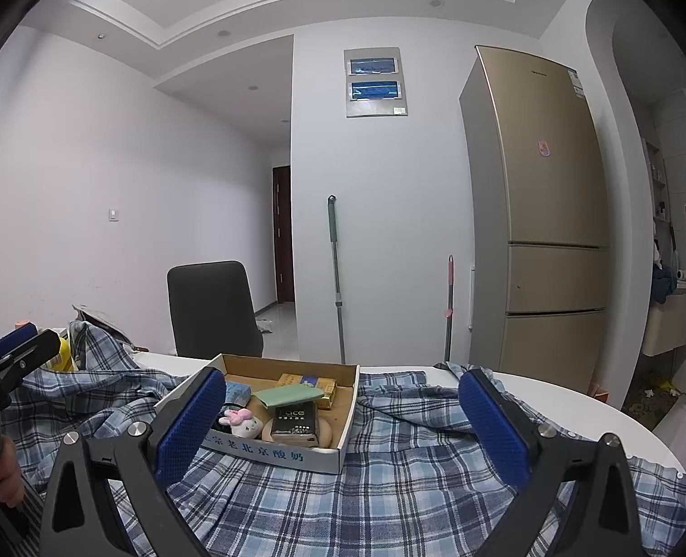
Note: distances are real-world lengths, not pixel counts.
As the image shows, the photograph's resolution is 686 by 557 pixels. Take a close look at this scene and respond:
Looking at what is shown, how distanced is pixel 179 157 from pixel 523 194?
2567 millimetres

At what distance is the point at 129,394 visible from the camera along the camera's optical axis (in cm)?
29.1

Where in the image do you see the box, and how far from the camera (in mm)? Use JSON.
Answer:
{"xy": [273, 455], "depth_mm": 237}

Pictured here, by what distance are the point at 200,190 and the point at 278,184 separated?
185.4 centimetres

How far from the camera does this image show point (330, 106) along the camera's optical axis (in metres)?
1.331

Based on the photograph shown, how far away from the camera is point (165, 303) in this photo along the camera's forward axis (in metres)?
1.974

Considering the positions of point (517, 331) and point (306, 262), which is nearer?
point (517, 331)

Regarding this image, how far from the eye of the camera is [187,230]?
2.257 m

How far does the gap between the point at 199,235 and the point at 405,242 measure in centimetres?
203.6

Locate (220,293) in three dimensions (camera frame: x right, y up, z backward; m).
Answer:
(-0.504, -0.060, -1.067)

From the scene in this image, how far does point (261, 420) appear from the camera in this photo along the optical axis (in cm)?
32.1

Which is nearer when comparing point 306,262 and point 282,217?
point 306,262

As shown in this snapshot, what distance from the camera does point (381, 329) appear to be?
1441 mm

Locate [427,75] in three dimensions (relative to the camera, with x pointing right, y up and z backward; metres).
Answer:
(0.475, 1.150, -1.208)

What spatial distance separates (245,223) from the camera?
3365 mm

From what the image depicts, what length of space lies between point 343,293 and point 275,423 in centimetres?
119.3

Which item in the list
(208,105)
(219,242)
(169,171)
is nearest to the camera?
(169,171)

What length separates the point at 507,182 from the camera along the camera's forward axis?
0.795 meters
